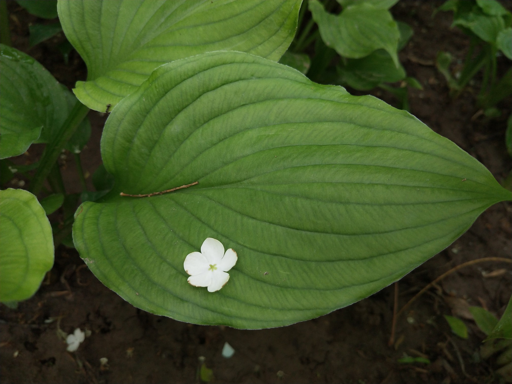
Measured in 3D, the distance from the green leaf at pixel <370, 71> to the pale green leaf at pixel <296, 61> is 6 cm.
